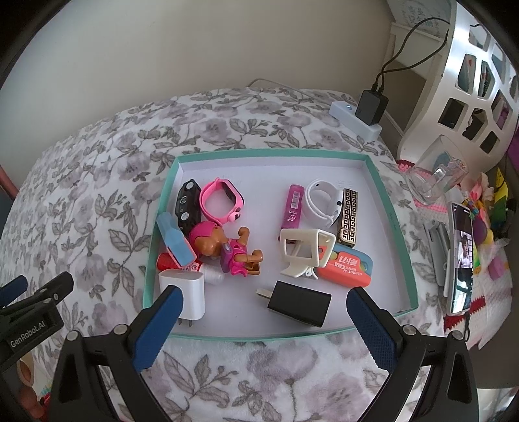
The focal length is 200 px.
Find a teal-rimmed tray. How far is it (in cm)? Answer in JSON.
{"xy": [389, 208], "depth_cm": 22.7}
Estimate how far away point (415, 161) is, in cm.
31.0
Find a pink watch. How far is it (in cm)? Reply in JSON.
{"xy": [224, 198], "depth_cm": 25.7}
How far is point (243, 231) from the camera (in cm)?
21.6
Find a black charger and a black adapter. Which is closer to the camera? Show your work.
Black charger: at (300, 304), depth ≈ 15.8 cm
Black adapter: at (371, 107), depth ≈ 27.9 cm
Depths: 15.8 < 27.9
Closer: black charger
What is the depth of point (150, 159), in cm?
29.3
